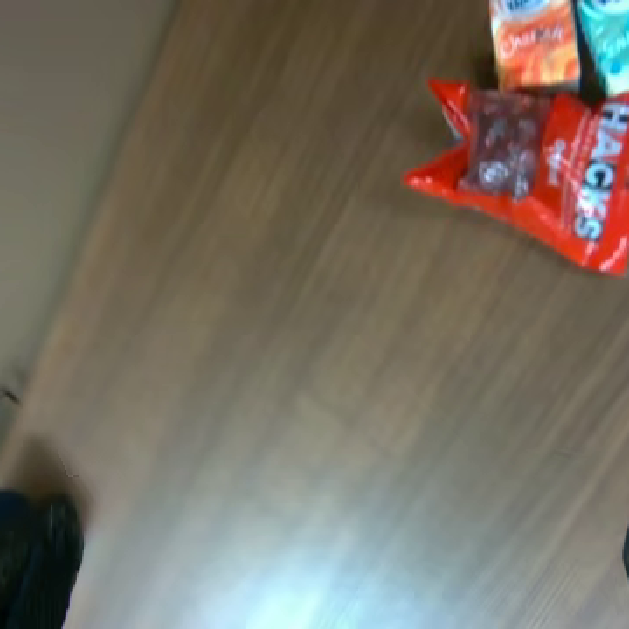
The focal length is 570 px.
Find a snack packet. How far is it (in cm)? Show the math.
Pixel: (546, 27)
Edges: (495, 44), (577, 44)
Apparent span = 577 - 495 = 82 px
Actual span ~ 5.3 cm
Depth = focal length * actual span / apparent span = 570 * 5.3 / 82 = 36.8 cm
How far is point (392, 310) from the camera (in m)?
0.445
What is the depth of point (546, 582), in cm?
39.7
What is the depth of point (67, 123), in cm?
51.3
